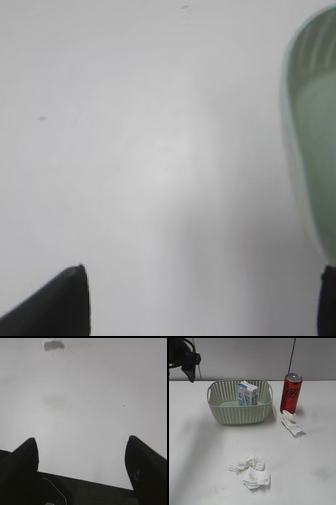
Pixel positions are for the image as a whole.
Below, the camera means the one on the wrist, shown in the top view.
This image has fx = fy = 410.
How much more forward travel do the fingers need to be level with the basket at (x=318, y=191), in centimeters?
16.2
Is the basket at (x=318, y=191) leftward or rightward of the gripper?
right
